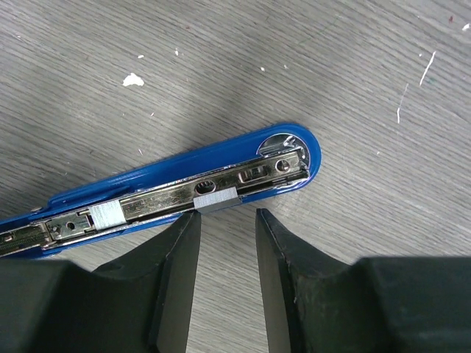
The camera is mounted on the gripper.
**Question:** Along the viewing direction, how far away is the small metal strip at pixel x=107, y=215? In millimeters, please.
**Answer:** 157 millimeters.

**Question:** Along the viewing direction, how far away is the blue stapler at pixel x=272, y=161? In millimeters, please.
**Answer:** 154 millimeters.

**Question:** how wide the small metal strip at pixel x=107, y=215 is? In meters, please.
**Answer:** 0.017 meters.

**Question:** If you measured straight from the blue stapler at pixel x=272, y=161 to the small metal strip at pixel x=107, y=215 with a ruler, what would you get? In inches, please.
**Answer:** 3.7 inches.

